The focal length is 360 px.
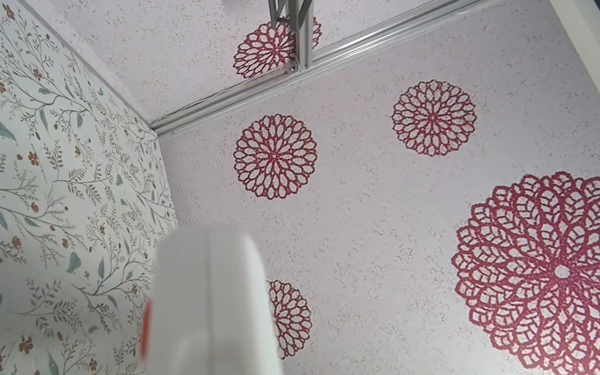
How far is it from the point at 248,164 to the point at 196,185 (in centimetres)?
14.6

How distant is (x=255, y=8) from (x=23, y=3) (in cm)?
41.7

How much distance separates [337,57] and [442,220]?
43.1cm

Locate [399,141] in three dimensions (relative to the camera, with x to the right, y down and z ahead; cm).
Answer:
(21.1, -9.6, 93.1)

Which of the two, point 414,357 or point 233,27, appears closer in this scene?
point 233,27

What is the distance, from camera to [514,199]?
2.929 feet

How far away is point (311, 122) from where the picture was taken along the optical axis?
95.1cm

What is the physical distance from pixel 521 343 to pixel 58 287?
2.831 ft

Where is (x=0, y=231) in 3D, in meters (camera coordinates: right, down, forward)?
(-0.283, 0.037, 0.284)

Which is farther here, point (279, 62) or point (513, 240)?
point (279, 62)

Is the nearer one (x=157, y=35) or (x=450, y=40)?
(x=157, y=35)

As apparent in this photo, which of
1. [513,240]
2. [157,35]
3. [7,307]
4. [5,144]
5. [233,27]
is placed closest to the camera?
[7,307]

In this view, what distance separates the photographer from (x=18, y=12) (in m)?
0.42

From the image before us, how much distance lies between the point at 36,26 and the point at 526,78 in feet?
3.17

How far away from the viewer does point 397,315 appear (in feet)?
2.78

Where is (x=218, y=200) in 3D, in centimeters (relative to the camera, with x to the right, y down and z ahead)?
(-21.9, 3.2, 91.5)

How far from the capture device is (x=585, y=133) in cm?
91.4

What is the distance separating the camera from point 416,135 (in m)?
0.93

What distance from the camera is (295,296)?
0.86 m

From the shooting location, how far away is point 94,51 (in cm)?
63.7

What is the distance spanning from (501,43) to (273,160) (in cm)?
54.9

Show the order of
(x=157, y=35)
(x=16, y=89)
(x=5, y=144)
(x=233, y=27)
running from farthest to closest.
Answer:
(x=233, y=27) → (x=157, y=35) → (x=16, y=89) → (x=5, y=144)

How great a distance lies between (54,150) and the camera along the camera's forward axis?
412mm
